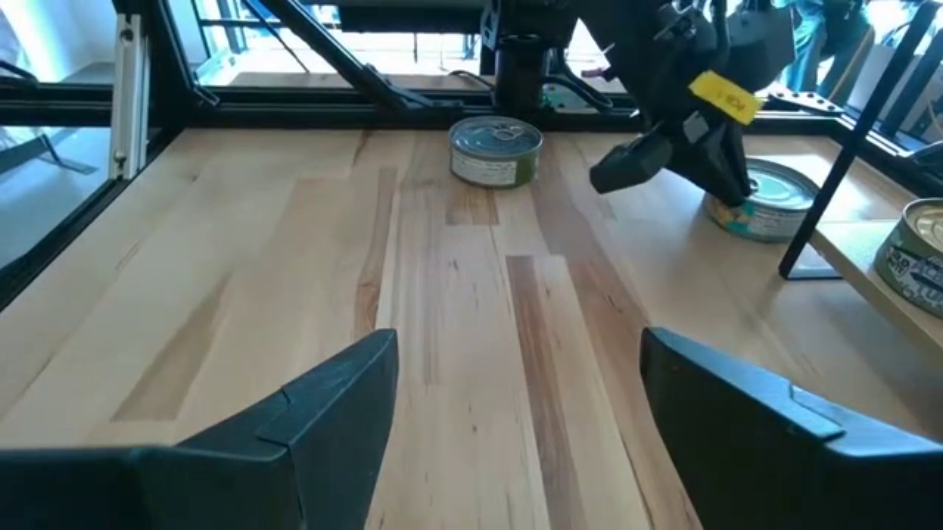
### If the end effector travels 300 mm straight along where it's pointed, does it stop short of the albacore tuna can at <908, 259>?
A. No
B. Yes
A

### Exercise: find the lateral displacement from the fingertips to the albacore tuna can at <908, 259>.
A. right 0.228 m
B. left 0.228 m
A

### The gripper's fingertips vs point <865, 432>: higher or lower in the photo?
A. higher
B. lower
A

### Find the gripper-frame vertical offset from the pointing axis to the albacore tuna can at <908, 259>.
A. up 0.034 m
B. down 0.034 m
B

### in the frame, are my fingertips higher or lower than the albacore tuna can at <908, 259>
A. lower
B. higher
A

